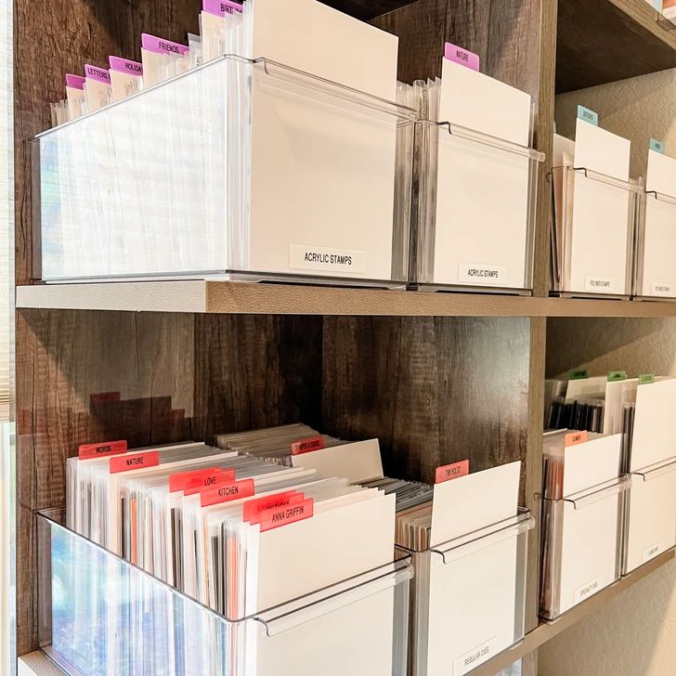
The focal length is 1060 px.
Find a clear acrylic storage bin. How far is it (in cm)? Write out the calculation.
Location: (227, 181)
Opposite edges: (32, 192), (411, 173)
Apparent size = √((411 − 32)² + (192 − 173)²) = 379 px
Physical size ≈ 28.7 cm
Distance from the camera = focal length × physical size ÷ apparent size = 1060 × 28.7 ÷ 379 = 80.3 cm
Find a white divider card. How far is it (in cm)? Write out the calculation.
Location: (481, 183)
Opposite edges: (477, 71), (483, 285)
Apparent size = √((483 − 477)² + (285 − 71)²) = 214 px
Physical size ≈ 19.1 cm
Distance from the camera = focal length × physical size ÷ apparent size = 1060 × 19.1 ÷ 214 = 94.6 cm
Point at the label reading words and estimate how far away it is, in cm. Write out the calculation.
Location: (326, 259)
Opposite edges: (289, 255), (365, 263)
Apparent size = √((365 − 289)² + (263 − 255)²) = 76 px
Physical size ≈ 5.8 cm
Distance from the camera = focal length × physical size ÷ apparent size = 1060 × 5.8 ÷ 76 = 80.9 cm
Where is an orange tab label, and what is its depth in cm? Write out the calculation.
Location: (269, 504)
Opposite edges: (243, 514), (302, 493)
Apparent size = √((302 − 243)² + (514 − 493)²) = 63 px
Physical size ≈ 4.8 cm
Distance from the camera = focal length × physical size ÷ apparent size = 1060 × 4.8 ÷ 63 = 80.8 cm
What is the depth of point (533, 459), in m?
1.084
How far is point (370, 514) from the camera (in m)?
0.861
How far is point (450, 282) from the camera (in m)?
0.926
